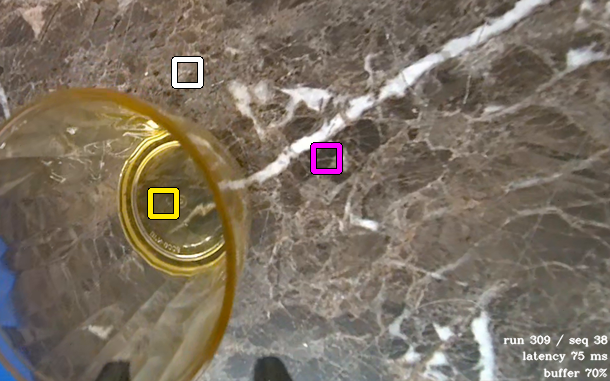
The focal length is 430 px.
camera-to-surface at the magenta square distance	0.191 m.
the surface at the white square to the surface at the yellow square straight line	0.060 m.
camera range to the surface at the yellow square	0.196 m.
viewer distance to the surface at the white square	0.188 m.
